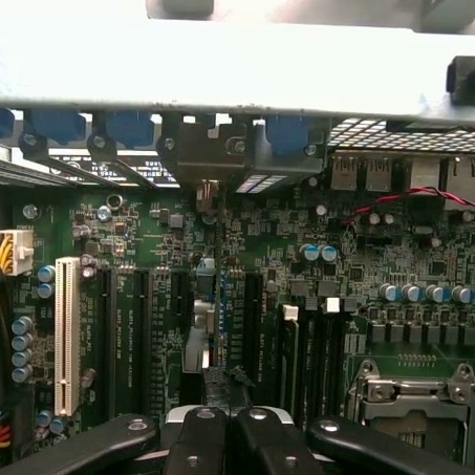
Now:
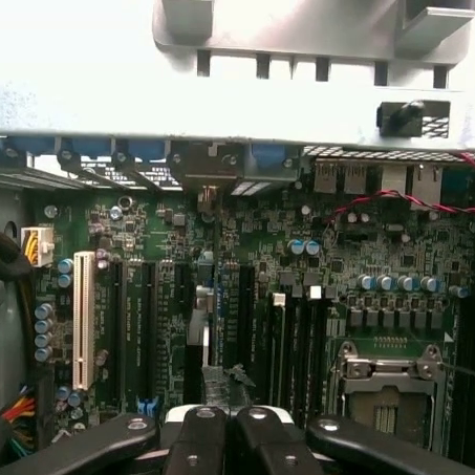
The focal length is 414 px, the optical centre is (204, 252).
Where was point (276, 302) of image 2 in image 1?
[287, 316]
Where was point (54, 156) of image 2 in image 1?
[16, 142]
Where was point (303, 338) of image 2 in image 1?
[317, 355]
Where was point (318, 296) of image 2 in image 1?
[336, 309]
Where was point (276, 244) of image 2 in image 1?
[286, 249]
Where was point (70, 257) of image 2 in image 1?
[52, 263]
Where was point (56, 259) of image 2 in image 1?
[36, 266]
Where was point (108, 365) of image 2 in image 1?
[95, 386]
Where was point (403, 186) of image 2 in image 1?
[436, 182]
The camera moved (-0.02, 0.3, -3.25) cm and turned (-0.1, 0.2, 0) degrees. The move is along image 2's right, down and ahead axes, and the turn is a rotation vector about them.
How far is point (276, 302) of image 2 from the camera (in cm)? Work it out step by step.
Same point in image 1: (287, 316)
Lens distortion: small
With the camera's turn undone = (287, 316) rotated by (0.1, -0.2, 0) degrees = (285, 315)
Disparity in y = 315 − 302 = 13 px
Pixels from centre = 315 − 252 = 63 px
Depth = (focal length × move down − pixels from centre × move ahead) ÷ disparity = (414 × 0.3 − 63 × (-3.25)) ÷ 13 = (124.2 − (-204.75)) ÷ 13 = 328.95 ÷ 13 = 25.3 cm
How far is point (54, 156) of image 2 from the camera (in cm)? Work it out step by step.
Same point in image 1: (16, 142)
Lens distortion: small
With the camera's turn undone = (16, 142) rotated by (0.1, -0.2, 0) degrees = (14, 141)
Disparity in x = 14 − 54 = -40 px
Pixels from centre = 14 − 204 = -190 px
Depth = (focal length × move right − pixels from centre × move ahead) ÷ disparity = (414 × (-0.02) − (-190) × (-3.25)) ÷ (-40) = (-8.28 − 617.5) ÷ (-40) = -625.78 ÷ (-40) = 15.6 cm
